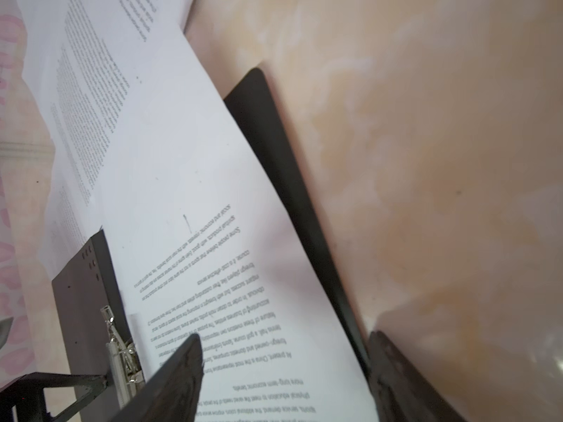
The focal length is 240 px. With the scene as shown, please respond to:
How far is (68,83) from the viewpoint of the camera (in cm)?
25.8

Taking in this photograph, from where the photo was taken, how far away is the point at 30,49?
12.92 inches

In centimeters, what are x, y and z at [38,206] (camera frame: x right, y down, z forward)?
(-40.4, -0.8, 39.9)

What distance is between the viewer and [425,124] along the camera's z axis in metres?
0.078

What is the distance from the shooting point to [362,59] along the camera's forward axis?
3.44 inches

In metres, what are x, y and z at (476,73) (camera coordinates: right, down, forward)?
(0.058, -0.038, 0.069)

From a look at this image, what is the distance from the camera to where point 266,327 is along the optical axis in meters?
0.125

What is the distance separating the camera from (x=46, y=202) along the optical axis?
1.191ft

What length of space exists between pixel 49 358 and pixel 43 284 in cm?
14.3

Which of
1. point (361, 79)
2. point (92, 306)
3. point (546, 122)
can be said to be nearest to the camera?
point (546, 122)

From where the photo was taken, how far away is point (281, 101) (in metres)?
0.108

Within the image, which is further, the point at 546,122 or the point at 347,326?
the point at 347,326

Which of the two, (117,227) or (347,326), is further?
(117,227)

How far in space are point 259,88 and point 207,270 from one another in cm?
10.0

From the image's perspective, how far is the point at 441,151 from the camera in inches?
2.99

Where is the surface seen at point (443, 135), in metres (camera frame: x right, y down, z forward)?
(0.052, -0.023, 0.075)

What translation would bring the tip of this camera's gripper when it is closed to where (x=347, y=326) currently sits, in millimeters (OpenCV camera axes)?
(27, -5, 6)

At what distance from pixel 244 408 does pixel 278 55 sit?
0.179 metres

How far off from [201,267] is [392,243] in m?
0.110

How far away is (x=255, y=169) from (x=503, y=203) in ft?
0.307

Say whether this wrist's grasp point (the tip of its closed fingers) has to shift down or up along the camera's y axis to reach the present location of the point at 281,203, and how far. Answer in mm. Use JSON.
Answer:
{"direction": "up", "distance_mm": 54}

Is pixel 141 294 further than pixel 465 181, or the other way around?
pixel 141 294

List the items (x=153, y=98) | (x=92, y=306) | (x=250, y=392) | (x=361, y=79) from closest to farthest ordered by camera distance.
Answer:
(x=361, y=79) < (x=250, y=392) < (x=153, y=98) < (x=92, y=306)

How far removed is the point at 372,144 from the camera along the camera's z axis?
8.8 cm

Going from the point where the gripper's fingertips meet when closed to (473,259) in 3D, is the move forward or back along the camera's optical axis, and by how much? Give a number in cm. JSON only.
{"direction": "back", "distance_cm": 2.1}

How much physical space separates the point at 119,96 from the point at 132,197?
77 millimetres

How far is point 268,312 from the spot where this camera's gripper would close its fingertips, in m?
0.030
